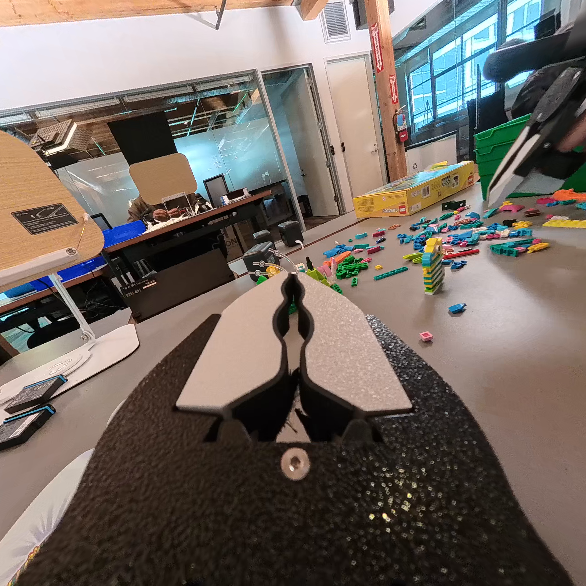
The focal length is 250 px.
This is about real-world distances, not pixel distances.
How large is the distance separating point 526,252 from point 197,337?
38.0 cm

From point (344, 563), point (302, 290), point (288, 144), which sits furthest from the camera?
point (288, 144)

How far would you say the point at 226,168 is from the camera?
373.1cm

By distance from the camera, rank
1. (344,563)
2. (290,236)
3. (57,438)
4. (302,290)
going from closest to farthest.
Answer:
(344,563), (302,290), (57,438), (290,236)

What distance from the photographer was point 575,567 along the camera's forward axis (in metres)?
0.092

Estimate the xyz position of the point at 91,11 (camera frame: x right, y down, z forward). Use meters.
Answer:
(-2.159, -3.018, 2.633)

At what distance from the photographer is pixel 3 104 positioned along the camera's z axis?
100.67 inches

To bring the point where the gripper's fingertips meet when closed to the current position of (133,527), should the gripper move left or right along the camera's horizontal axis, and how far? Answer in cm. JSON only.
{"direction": "left", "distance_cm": 2.7}

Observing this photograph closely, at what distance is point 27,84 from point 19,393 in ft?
13.324

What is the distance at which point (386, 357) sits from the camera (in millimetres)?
78

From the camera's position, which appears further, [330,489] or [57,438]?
[57,438]

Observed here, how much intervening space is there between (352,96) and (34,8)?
4.170 m

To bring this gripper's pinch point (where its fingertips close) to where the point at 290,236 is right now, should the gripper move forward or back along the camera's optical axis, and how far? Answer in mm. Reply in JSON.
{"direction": "forward", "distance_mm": 530}

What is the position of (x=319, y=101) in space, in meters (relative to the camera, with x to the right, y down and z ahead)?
(0.444, -3.191, 4.089)

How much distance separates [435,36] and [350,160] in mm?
2106

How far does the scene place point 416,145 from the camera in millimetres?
4105

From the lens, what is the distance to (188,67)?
3181 millimetres

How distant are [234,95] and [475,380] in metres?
4.612

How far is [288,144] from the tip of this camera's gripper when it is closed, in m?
5.560

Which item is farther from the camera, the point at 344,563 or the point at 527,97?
the point at 527,97

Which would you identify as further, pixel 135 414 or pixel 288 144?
pixel 288 144

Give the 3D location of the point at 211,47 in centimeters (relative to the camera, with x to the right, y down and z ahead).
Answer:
(-107.5, -322.8, 323.7)

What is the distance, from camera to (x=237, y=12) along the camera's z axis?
328.5 centimetres

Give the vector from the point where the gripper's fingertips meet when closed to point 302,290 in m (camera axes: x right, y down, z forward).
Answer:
(0.004, 0.008, -0.032)

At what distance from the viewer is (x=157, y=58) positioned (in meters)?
3.022

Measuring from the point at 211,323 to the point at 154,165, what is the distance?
5.738 feet

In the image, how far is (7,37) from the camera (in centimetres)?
246.4
